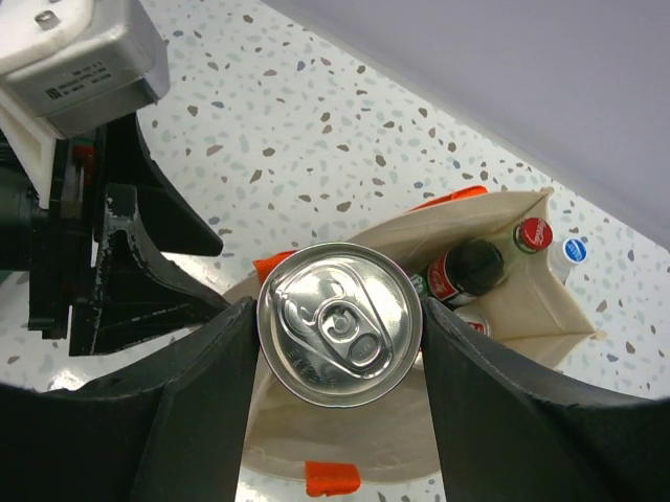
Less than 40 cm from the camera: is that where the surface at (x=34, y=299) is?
yep
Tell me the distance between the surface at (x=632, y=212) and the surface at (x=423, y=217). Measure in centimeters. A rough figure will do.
about 55 cm
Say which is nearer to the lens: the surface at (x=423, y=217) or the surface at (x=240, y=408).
the surface at (x=240, y=408)
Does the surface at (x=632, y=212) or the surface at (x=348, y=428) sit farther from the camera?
the surface at (x=632, y=212)
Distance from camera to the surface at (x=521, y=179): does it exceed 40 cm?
yep
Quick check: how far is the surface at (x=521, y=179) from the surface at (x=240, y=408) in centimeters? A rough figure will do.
about 69 cm
